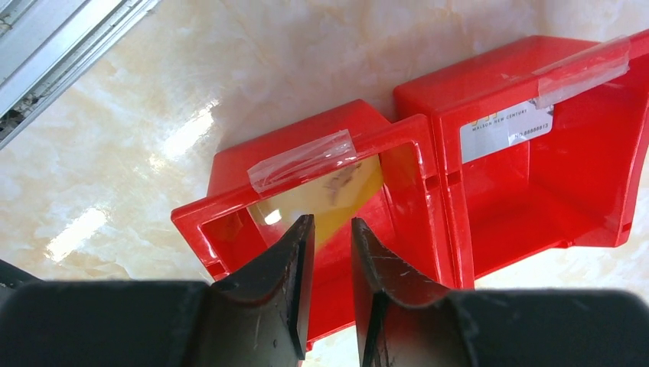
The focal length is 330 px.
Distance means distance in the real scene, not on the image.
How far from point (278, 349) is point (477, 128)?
0.606 feet

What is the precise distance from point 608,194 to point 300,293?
208 millimetres

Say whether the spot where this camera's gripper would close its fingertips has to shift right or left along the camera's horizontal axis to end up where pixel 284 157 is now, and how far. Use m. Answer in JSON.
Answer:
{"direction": "left", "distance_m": 0.019}

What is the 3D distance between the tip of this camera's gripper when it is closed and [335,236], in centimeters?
11.5

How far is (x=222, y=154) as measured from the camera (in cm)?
20.3

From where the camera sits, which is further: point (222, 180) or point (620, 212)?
point (620, 212)

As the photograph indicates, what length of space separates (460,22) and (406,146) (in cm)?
10.2

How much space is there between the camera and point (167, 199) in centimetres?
21.9

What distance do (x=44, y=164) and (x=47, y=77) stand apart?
5.2 cm

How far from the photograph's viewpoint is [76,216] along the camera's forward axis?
21.2cm

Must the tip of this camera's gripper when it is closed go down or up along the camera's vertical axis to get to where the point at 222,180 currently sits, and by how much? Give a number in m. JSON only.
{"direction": "up", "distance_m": 0.021}

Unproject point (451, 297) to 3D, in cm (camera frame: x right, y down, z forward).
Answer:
(1.4, 1.3, 3.7)

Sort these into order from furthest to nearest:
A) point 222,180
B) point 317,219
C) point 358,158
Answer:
point 317,219 > point 222,180 > point 358,158

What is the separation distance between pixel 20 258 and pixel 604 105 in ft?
1.224

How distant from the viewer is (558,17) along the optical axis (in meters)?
0.212

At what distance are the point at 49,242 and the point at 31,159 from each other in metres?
0.061

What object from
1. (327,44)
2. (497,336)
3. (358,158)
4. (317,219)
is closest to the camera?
(497,336)

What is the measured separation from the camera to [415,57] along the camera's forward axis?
8.08 inches

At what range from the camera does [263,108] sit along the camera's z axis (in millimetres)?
202

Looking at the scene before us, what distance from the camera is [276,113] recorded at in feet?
0.675

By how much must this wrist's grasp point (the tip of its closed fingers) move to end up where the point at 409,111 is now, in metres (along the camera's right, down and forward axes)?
(0.046, -0.061, 0.043)

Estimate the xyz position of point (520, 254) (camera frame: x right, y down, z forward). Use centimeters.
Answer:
(14.7, 5.5, 25.4)

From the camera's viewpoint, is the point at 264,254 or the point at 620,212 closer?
the point at 264,254

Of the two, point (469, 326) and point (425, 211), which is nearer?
point (469, 326)

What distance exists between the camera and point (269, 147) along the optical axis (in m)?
0.191

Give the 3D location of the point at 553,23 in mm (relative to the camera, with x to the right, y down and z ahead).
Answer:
(146, -105, 213)

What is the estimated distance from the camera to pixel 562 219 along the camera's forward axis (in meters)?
0.252
